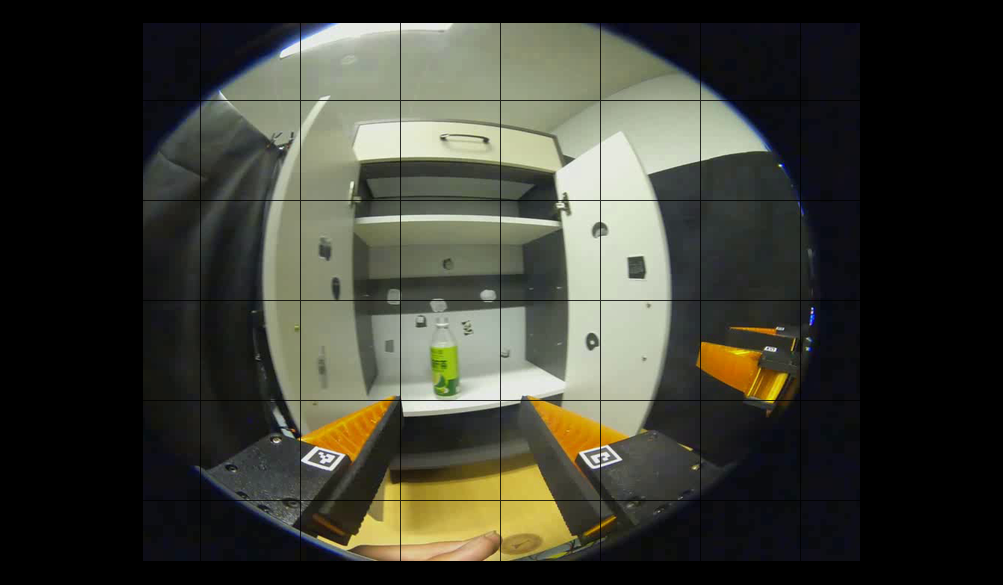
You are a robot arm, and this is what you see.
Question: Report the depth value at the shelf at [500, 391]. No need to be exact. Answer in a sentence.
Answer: I'd estimate 21 inches.

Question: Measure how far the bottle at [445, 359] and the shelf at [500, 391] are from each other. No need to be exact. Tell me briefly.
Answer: Around 7 inches, point to point.

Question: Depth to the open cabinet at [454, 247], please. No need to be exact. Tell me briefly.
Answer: Estimated at 27 inches.

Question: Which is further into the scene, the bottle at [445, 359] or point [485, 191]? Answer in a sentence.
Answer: I'd go with point [485, 191].

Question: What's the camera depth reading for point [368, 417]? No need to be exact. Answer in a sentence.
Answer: I'd say 4 inches.

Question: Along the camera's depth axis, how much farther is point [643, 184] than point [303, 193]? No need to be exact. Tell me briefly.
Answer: Estimated 5 inches.

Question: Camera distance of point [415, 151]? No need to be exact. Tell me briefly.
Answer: About 16 inches.

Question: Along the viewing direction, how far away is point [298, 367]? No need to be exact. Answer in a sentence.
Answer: Its depth is about 6 inches.

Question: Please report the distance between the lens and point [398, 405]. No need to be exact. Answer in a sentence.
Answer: The camera is 5 inches from point [398, 405].

